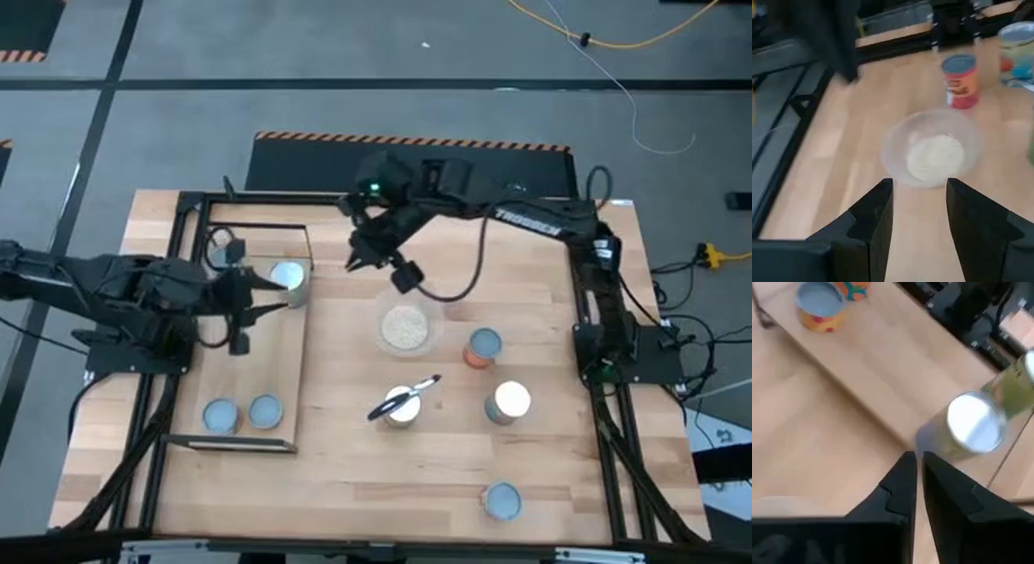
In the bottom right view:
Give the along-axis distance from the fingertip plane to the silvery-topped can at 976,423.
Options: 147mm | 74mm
147mm
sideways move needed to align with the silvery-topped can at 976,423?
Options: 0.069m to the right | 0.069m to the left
0.069m to the right
